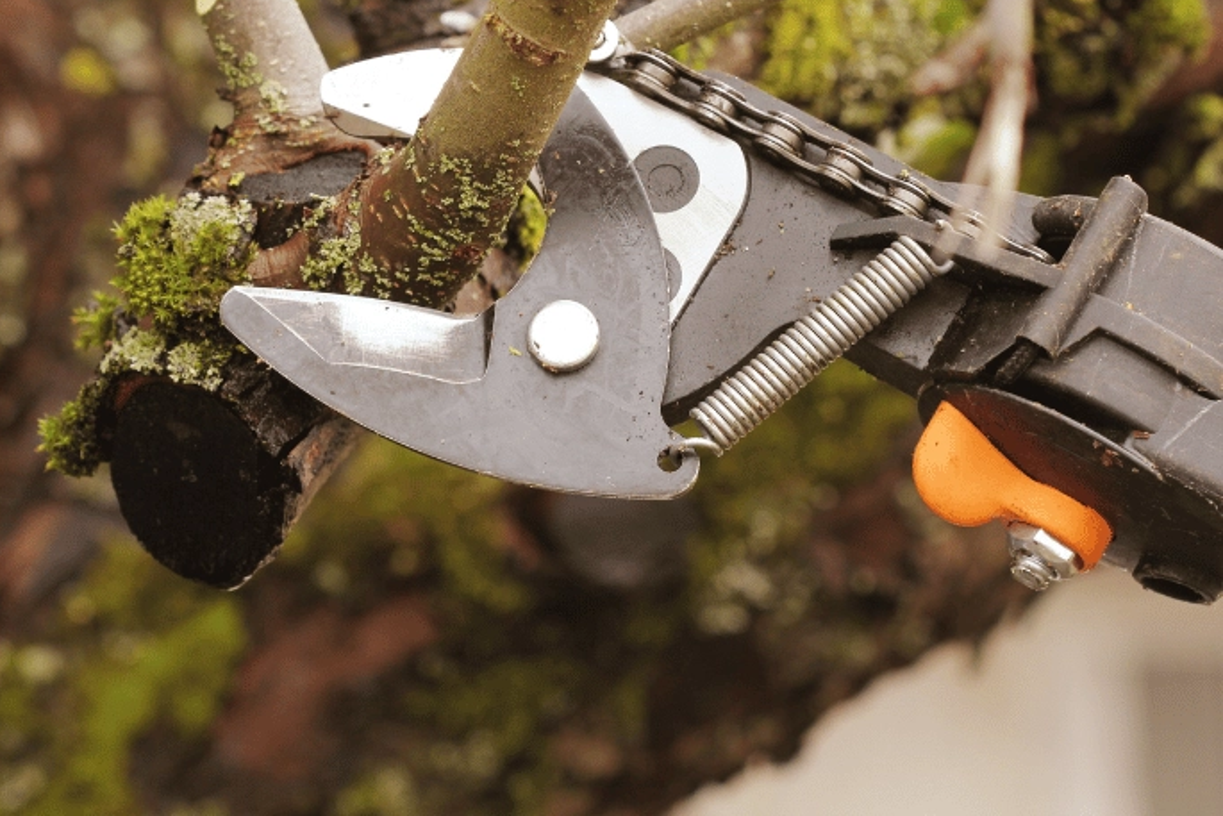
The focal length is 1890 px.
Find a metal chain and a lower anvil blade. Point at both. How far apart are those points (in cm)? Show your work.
Metal chain: at (793, 143), depth ≈ 31.6 cm
Lower anvil blade: at (493, 349), depth ≈ 29.7 cm
Offset in the image plane ≈ 6.1 cm
Depth offset = 31.6 - 29.7 = 1.9 cm
Straight-line distance = sqrt(offset in the image plane^2 + depth offset^2) = sqrt(6.1^2 + 1.9^2) = 6.4 cm
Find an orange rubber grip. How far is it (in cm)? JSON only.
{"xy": [997, 488], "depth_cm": 30.3}
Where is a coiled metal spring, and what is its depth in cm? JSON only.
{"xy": [813, 343], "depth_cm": 29.9}
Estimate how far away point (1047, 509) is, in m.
0.301
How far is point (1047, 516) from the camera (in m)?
0.301
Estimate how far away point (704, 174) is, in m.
0.315
